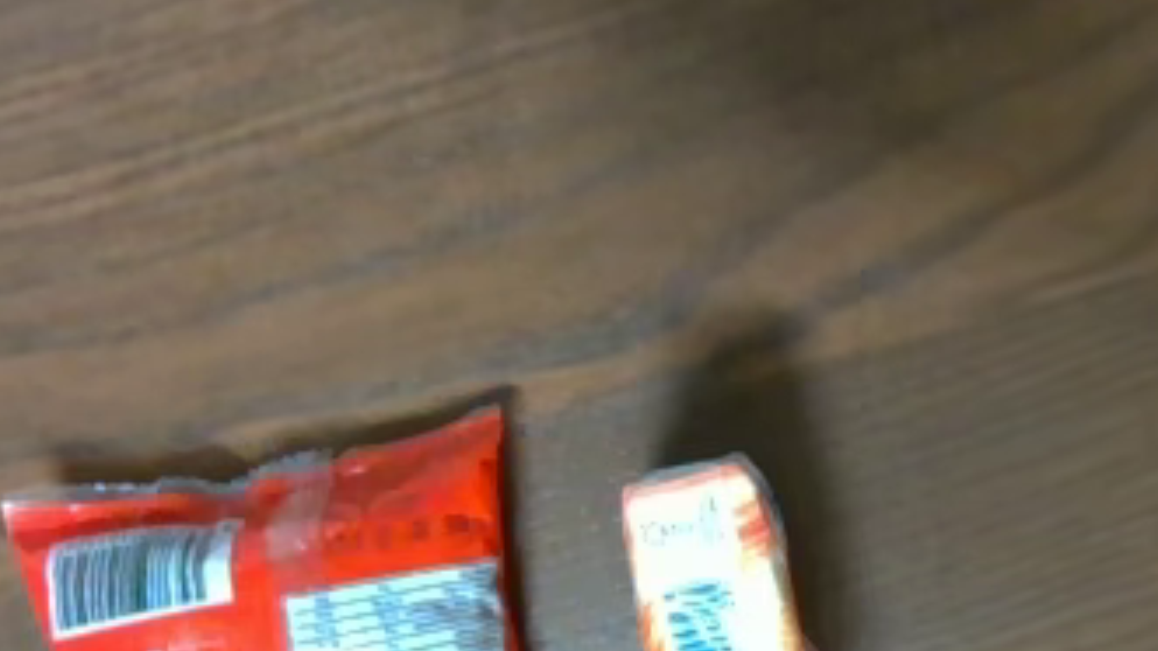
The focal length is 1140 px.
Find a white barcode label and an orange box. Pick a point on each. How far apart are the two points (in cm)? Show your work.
White barcode label: at (131, 575), depth ~ 23.5 cm
Orange box: at (722, 638), depth ~ 20.8 cm
Offset in the image plane ~ 12.4 cm
Depth offset = 23.5 - 20.8 = 2.7 cm
Distance = sqrt(offset in the image plane**2 + depth offset**2) = sqrt(12.4**2 + 2.7**2) = 12.7 cm
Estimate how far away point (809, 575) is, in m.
0.260
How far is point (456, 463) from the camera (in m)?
0.250
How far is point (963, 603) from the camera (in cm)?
25.8
